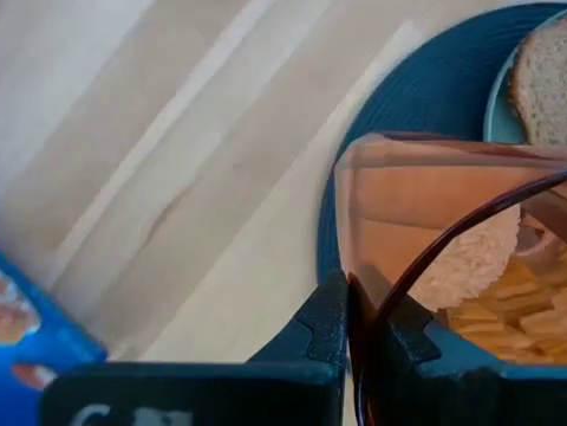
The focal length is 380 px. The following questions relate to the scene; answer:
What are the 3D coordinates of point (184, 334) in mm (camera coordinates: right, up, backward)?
(-75, -93, -297)

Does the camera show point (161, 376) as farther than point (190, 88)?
No

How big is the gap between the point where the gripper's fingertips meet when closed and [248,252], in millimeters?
190

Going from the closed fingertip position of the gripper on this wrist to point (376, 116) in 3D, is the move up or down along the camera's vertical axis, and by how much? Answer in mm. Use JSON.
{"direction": "up", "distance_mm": 93}

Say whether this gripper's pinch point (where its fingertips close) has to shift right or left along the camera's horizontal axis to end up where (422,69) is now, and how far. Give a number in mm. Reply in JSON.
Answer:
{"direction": "right", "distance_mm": 88}

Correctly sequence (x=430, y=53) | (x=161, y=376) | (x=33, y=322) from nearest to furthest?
(x=161, y=376) < (x=33, y=322) < (x=430, y=53)

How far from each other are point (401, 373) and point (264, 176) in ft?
0.77

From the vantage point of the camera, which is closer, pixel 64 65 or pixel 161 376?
pixel 161 376

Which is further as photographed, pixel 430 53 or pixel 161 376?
pixel 430 53

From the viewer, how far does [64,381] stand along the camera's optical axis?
37mm

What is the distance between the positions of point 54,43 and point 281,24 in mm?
155

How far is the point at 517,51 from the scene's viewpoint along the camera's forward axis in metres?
0.26

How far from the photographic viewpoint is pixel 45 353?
0.24 m

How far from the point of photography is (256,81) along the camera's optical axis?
11.03 inches

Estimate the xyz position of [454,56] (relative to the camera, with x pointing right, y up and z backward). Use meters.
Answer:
(0.131, 0.120, -0.284)

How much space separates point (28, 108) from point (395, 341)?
0.30 meters

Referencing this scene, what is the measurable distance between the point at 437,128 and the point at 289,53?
0.13 metres

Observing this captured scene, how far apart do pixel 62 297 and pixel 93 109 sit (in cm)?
13.8

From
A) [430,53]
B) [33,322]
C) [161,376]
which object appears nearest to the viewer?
[161,376]

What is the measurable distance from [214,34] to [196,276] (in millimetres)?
175

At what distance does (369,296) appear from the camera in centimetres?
8.4

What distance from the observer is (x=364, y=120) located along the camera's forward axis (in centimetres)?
28.7

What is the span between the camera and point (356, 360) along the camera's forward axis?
0.09 metres

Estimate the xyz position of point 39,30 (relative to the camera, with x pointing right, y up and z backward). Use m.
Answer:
(-0.163, 0.123, -0.269)

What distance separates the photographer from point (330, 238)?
29.5cm

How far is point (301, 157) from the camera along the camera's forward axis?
288mm

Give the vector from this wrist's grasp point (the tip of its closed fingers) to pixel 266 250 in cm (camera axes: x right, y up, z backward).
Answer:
(-3.1, -0.8, -18.5)
